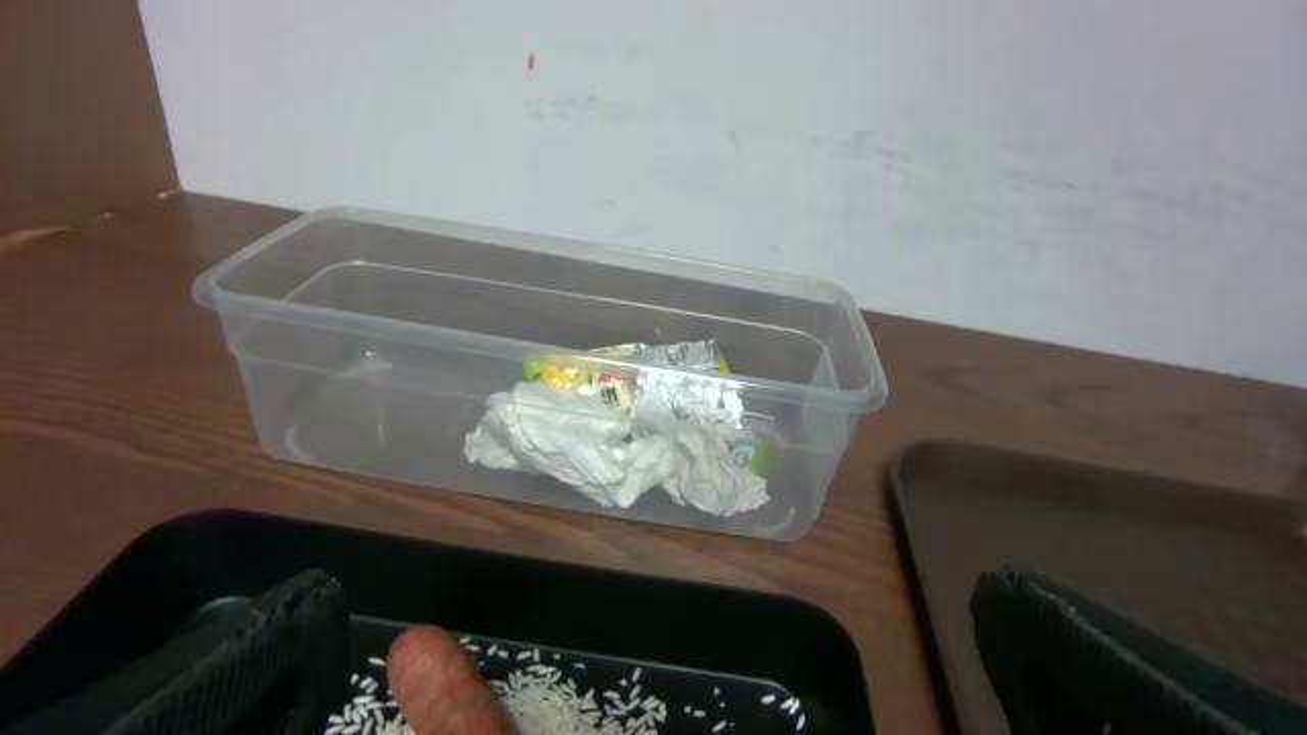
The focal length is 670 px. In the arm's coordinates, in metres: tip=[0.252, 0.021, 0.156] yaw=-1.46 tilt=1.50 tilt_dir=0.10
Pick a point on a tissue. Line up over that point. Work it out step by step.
Tissue: at (595, 450)
Spot straight below the gripper: below the image
Offset right in the image ~ -0.010 m
Offset up in the image ~ 0.186 m
Image right, in the arm's axes = (cos(yaw), sin(yaw)) = (cos(-1.46), sin(-1.46)) = (0.111, -0.994)
Image up, in the arm's axes = (-sin(yaw), cos(yaw)) = (0.994, 0.111)
Move = offset right * image right + offset up * image up = -0.010 * (0.111, -0.994) + 0.186 * (0.994, 0.111) = (0.184, 0.031) m
New position = tip + move = (0.252, 0.021) + (0.184, 0.031) = (0.436, 0.052) m
Distance to move = sqrt(0.184**2 + 0.031**2) = 0.187 m
Lined up before moving (within 0.02 m)? 0.187 >= 0.02, so no
